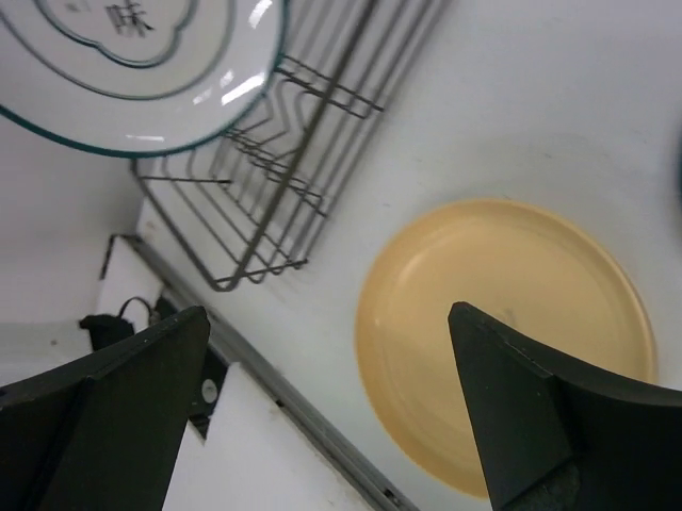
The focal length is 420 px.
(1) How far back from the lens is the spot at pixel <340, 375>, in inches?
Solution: 16.0 in
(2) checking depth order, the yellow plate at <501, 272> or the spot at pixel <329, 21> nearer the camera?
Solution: the yellow plate at <501, 272>
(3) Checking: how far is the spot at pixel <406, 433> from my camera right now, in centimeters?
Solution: 33.1 cm
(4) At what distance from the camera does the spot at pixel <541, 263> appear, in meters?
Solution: 0.288 m
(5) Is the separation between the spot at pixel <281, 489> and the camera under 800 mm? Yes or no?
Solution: yes
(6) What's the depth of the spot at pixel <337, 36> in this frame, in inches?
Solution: 16.7 in
